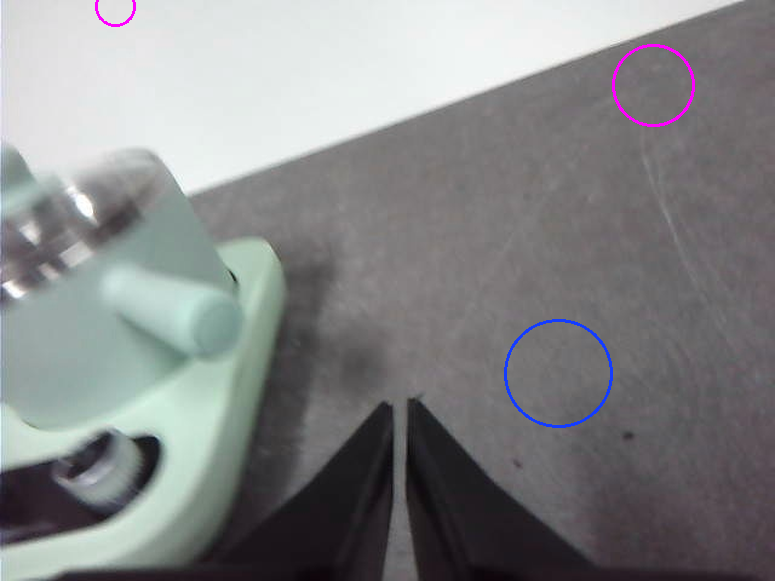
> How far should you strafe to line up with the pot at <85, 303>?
Left 155 mm
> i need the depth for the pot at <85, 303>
272 mm
